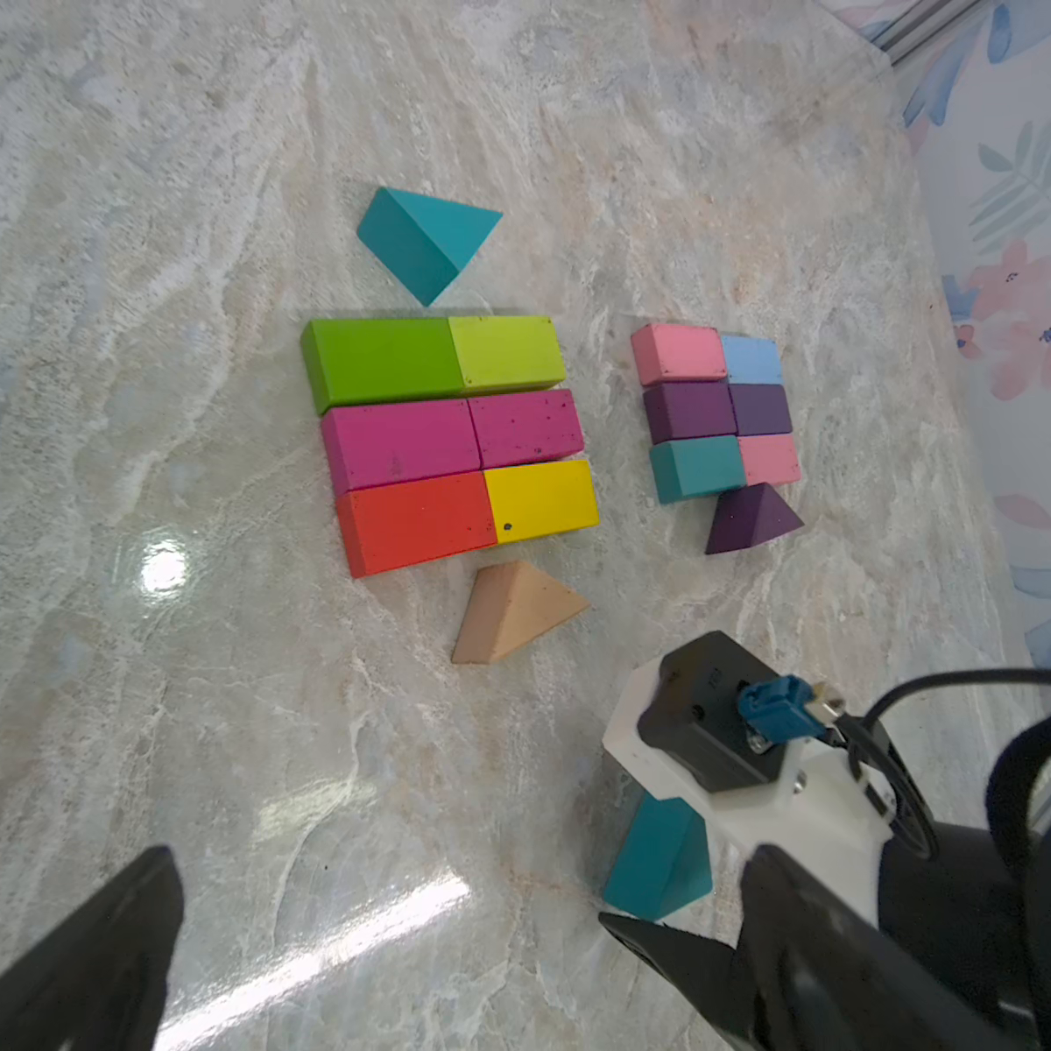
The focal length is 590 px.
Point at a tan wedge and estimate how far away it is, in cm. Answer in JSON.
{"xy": [516, 613], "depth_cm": 22.5}
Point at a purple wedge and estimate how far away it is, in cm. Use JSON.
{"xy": [753, 518], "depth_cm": 32.2}
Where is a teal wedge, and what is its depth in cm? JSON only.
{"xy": [429, 242], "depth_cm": 23.1}
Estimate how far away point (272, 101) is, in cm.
23.6
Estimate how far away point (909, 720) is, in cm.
43.0
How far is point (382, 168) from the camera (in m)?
0.258
